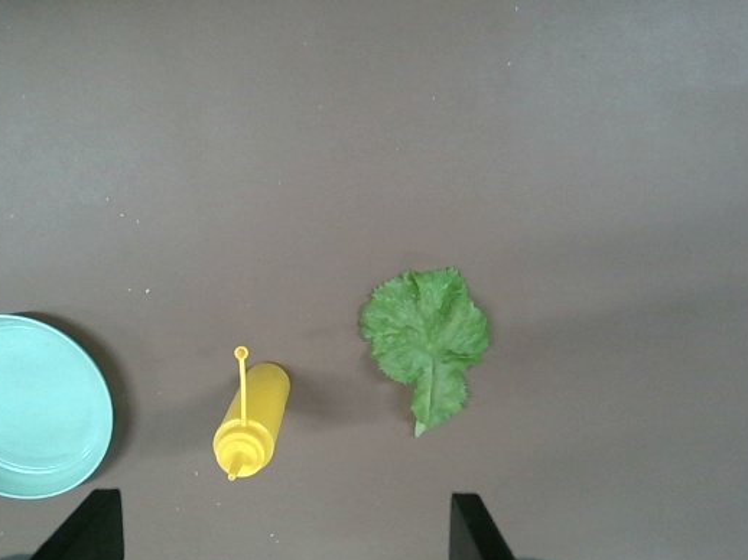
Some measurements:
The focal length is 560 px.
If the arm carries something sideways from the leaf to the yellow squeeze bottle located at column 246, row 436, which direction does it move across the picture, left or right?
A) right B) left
B
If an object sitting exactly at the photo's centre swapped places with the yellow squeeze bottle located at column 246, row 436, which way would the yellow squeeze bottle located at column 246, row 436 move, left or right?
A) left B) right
B
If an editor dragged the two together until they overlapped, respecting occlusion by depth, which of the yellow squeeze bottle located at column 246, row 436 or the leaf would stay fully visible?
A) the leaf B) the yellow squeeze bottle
B
